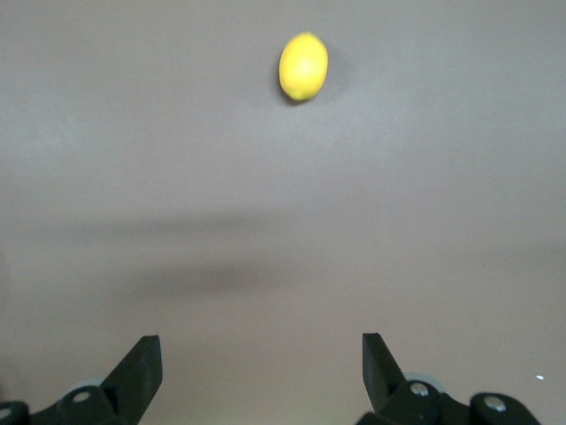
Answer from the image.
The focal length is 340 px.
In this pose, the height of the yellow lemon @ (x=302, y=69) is 1.8 inches.
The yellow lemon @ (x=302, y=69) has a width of 2.3 inches.
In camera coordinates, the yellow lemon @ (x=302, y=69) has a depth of 16.6 inches.
